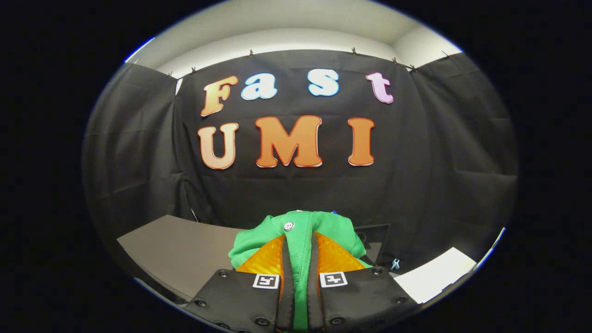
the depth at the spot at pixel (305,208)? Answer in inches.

Roughly 36.8 inches from the viewpoint.

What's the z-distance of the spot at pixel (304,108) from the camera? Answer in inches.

Around 33.4 inches.

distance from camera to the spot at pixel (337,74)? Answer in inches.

About 32.2 inches.

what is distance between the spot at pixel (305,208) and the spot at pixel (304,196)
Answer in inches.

Looks like 3.7 inches.

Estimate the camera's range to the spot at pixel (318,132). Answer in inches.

It's roughly 33.9 inches from the lens.

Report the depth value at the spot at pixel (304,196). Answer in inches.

Estimated at 36.3 inches.

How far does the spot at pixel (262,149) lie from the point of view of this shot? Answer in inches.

Maybe 34.9 inches.

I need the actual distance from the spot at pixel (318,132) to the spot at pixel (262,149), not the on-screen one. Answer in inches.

Looks like 14.0 inches.

